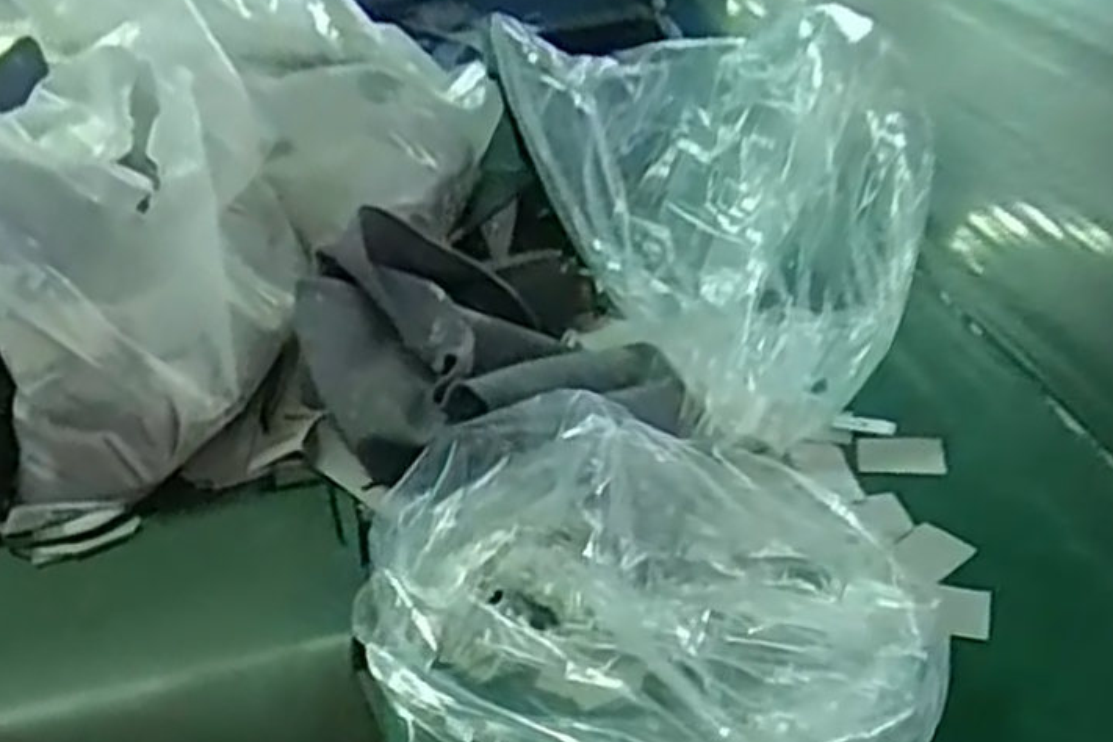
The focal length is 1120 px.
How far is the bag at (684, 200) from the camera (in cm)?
46.5
